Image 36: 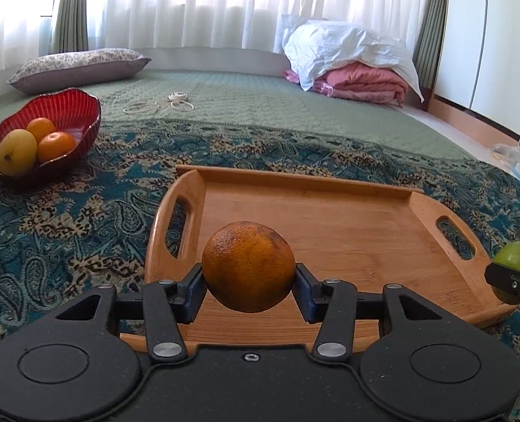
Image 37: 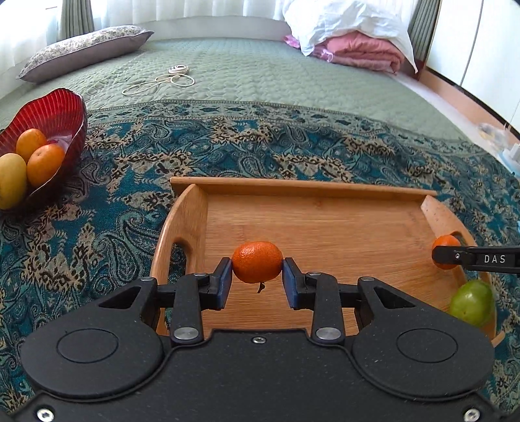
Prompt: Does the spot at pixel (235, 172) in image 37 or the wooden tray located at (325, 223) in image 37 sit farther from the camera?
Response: The spot at pixel (235, 172) in image 37.

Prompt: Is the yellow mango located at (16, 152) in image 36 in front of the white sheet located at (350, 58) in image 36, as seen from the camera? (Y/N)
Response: Y.

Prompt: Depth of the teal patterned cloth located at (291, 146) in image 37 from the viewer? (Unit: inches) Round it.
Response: 14 in.

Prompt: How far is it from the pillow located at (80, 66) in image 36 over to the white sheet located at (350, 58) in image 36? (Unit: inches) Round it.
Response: 49 in.

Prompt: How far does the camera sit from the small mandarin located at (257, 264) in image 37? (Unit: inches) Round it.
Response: 6 in.

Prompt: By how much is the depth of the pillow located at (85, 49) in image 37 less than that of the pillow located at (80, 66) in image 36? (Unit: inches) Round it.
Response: 8 in.

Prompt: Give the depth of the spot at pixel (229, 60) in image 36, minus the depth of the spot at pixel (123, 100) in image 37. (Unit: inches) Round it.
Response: 39 in.

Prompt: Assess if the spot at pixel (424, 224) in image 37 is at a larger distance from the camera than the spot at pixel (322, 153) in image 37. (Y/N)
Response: N.

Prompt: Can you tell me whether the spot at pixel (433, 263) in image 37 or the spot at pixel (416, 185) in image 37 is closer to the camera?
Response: The spot at pixel (433, 263) in image 37.

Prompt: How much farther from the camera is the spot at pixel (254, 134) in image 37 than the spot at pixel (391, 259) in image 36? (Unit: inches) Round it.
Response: 4 in.

